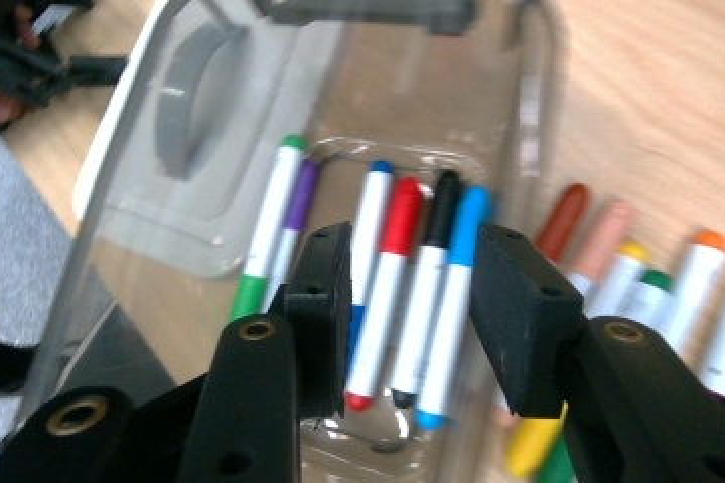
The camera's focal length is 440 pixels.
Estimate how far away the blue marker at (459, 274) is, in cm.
24.1
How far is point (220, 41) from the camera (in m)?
0.206
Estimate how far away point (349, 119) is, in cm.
29.8
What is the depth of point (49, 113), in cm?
37.1
